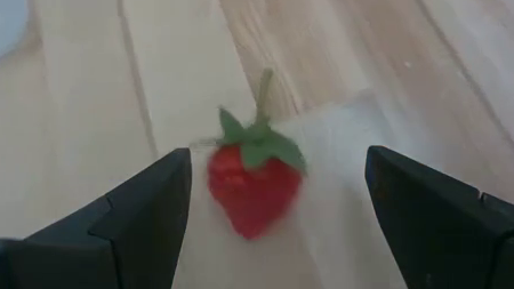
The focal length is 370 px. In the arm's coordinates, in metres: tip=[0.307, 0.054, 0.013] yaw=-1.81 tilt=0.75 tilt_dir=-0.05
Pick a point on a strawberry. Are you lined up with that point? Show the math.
Strawberry: pixel (255, 179)
Spot straight below the gripper: (281, 159)
Gap right in the image: about -0.008 m
Gap up in the image: about -0.006 m
Image right, in the arm's axes = (cos(yaw), sin(yaw)) = (cos(-1.81), sin(-1.81)) = (-0.237, -0.972)
Image up, in the arm's axes = (-sin(yaw), cos(yaw)) = (0.972, -0.237)
Move = gap right * image right + gap up * image up = -0.008 * (-0.237, -0.972) + (-0.006) * (0.972, -0.237) = (-0.004, 0.009) m
New position = tip + move = (0.307, 0.054) + (-0.004, 0.009) = (0.303, 0.063) m
Distance to move = sqrt((-0.004)^2 + 0.009^2) = 0.010 m
Lined up (within 0.02 m)? 0.010 < 0.02, so yes
